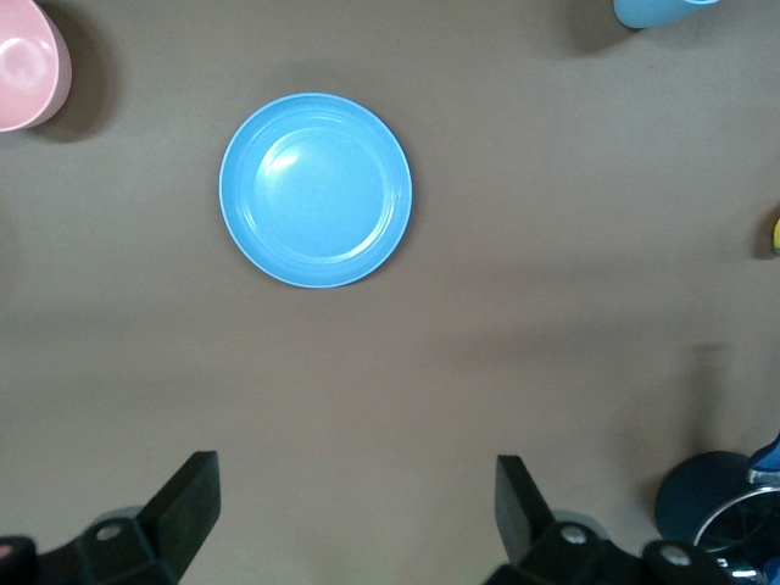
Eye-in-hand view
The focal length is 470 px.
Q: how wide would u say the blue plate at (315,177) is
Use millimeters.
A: roughly 199 millimeters
